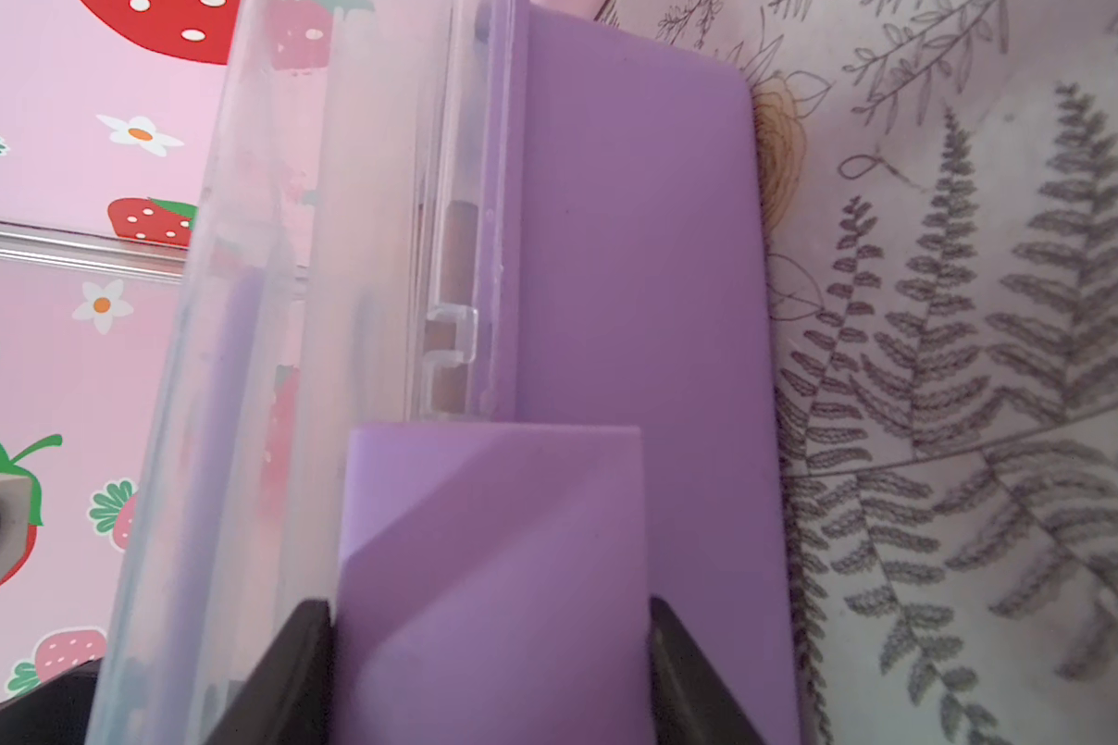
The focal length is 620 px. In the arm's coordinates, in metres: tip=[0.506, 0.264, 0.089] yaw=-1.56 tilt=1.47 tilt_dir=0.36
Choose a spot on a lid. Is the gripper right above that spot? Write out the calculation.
Lid: at (345, 317)
Where the gripper would land: (875, 668)
Error right in the picture ~ -0.003 m
Error up in the picture ~ 0.055 m
Picture right, in the arm's axes = (cos(yaw), sin(yaw)) = (cos(-1.56), sin(-1.56)) = (0.011, -1.000)
Picture up, in the arm's axes = (-sin(yaw), cos(yaw)) = (1.000, 0.011)
Move = error right * picture right + error up * picture up = -0.003 * (0.011, -1.000) + 0.055 * (1.000, 0.011) = (0.055, 0.004) m
Goal = tip + move = (0.506, 0.264) + (0.055, 0.004) = (0.561, 0.268) m
Length of the move = sqrt(0.055**2 + 0.004**2) = 0.055 m
Lined up (within 0.02 m)? 0.055 >= 0.02, so no
